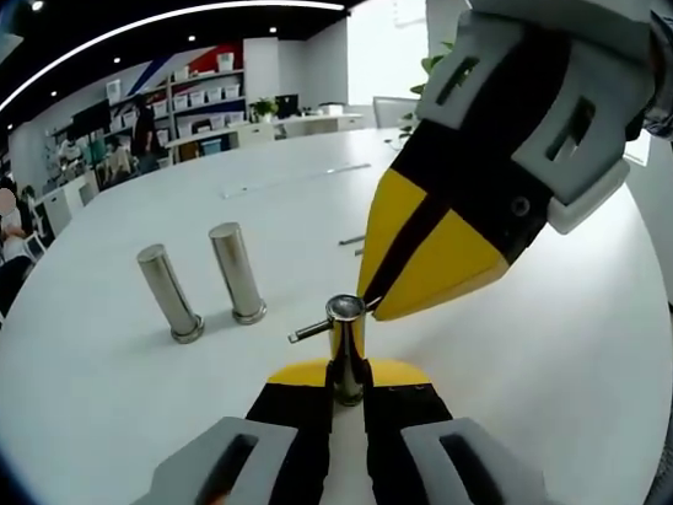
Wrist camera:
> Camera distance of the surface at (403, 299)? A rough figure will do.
79 millimetres
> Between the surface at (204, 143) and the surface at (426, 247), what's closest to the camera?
The surface at (426, 247)
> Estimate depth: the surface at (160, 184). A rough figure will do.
539 millimetres
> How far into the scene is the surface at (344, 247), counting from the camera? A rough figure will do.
238 millimetres
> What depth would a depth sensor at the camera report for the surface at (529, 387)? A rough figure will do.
101 millimetres
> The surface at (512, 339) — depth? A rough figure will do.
132 millimetres
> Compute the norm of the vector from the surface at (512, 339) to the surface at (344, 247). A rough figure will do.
161 millimetres
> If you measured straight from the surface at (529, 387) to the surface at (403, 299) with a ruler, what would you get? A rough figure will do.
109 millimetres
